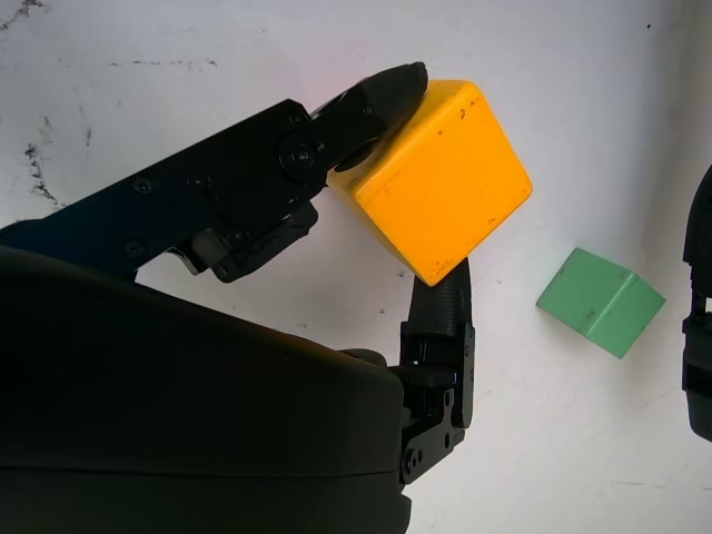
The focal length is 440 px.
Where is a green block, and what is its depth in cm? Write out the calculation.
Location: (594, 295)
Edge pixels: (580, 332), (623, 268)
Size in pixels = sqrt((623 - 580)**2 + (332 - 268)**2) = 77 px
True size ~ 4.7 cm
Distance = focal length * true size / size in pixels = 440 * 4.7 / 77 = 26.9 cm
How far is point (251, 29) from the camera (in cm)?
18.5
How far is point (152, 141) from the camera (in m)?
0.19
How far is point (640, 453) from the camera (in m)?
0.45
